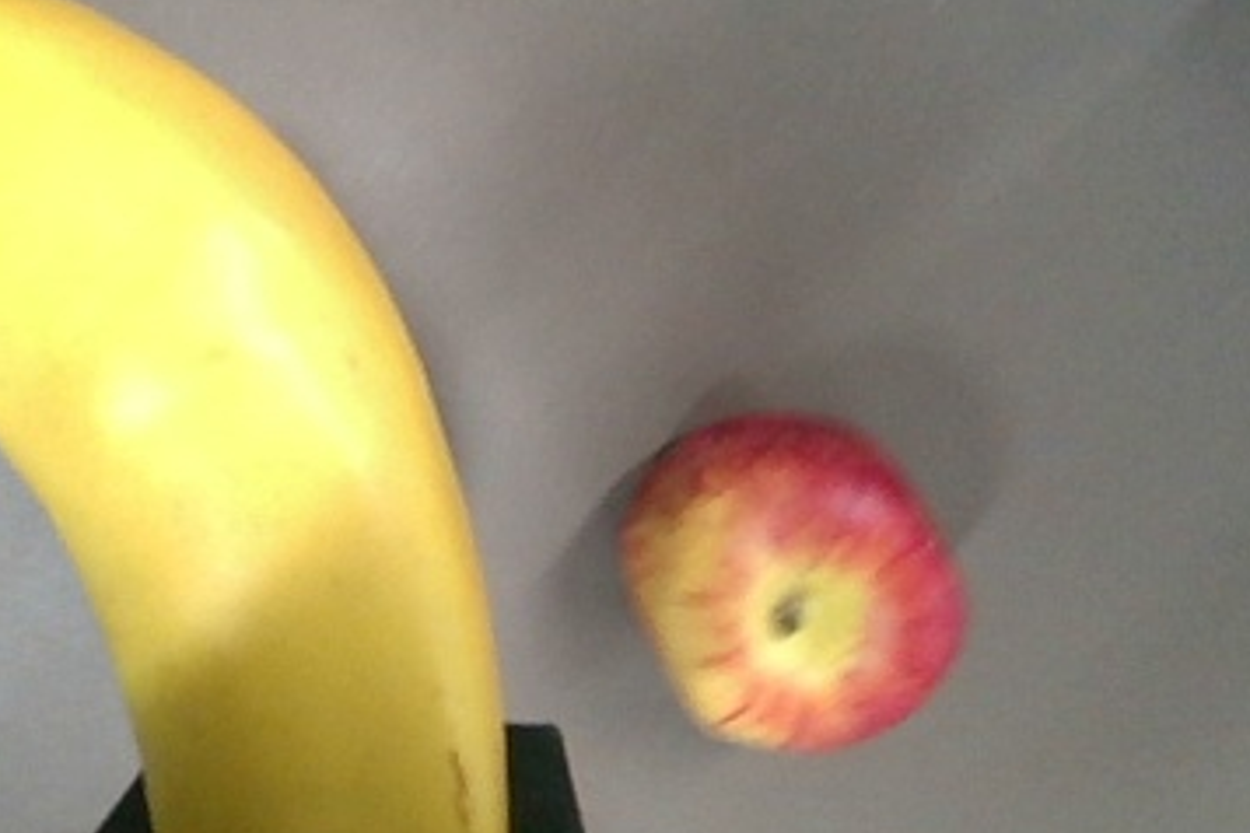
Q: For the small red-and-yellow apple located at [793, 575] to reach the yellow banana, which vertical direction in the image does it need to move?
A: Up.
Q: The small red-and-yellow apple wider than 3.9cm? True or false?
A: True.
Q: Left or right: which way does the yellow banana travel to reach the small red-and-yellow apple in this shot?
A: Right.
Q: Would you say the small red-and-yellow apple is farther from the viewer than the yellow banana, or closer to the viewer?
A: Farther.
